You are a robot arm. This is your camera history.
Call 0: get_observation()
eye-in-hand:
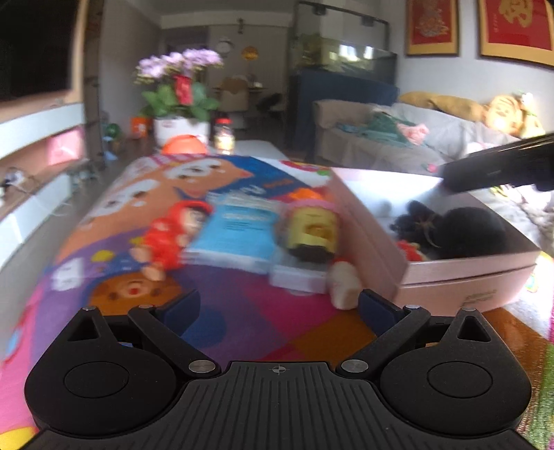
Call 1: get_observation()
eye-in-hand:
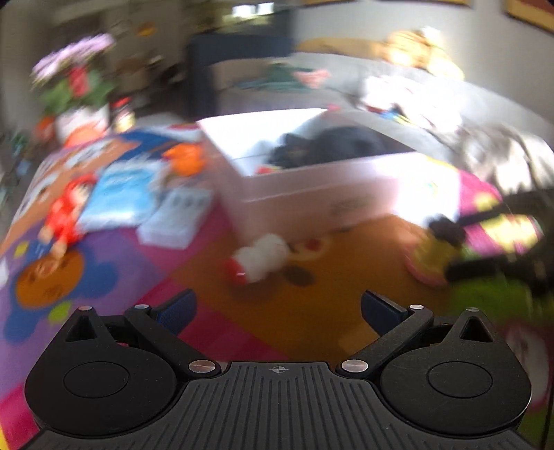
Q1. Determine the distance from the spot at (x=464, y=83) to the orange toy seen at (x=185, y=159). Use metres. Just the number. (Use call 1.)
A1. 1.297

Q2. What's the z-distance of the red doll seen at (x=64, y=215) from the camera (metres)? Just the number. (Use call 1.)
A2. 0.182

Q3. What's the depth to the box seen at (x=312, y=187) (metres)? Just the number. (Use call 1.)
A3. 0.189

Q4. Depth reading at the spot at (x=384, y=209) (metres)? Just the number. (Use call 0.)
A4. 0.320

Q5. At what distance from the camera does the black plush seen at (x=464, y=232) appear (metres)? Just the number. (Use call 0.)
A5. 0.207

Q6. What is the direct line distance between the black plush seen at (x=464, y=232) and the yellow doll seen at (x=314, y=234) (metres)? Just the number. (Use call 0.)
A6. 0.154

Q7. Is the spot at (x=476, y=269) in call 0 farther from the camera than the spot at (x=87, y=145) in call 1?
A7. No

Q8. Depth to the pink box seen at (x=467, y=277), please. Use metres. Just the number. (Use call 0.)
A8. 0.150

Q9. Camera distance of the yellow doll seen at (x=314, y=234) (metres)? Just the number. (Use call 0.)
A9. 0.214

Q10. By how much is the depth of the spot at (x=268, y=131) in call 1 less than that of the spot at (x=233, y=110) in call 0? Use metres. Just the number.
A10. 3.091

